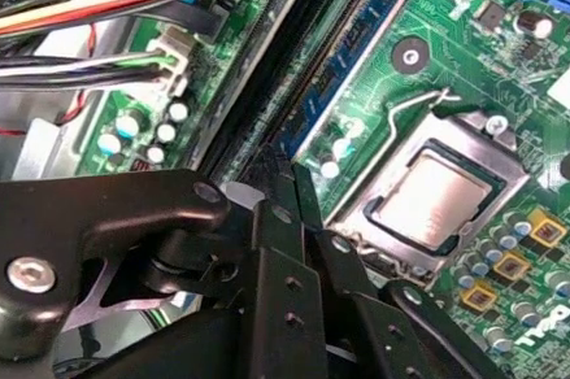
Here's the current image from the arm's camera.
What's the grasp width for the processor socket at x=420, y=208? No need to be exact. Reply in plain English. It measures about 57mm.
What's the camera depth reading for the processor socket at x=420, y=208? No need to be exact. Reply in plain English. Depth: 187mm.
